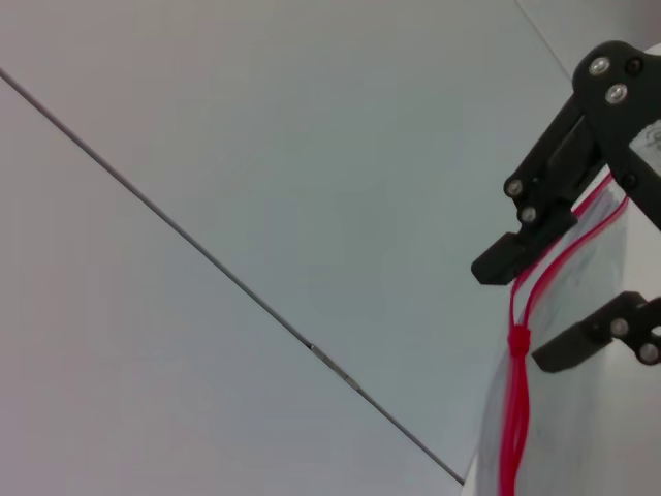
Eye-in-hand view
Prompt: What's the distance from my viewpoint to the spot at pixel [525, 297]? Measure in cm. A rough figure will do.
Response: 53

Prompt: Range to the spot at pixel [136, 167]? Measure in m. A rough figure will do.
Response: 0.35

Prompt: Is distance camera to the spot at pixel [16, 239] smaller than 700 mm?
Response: Yep

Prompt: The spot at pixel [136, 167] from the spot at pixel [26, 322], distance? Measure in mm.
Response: 100

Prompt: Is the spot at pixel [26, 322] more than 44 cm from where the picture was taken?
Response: Nope

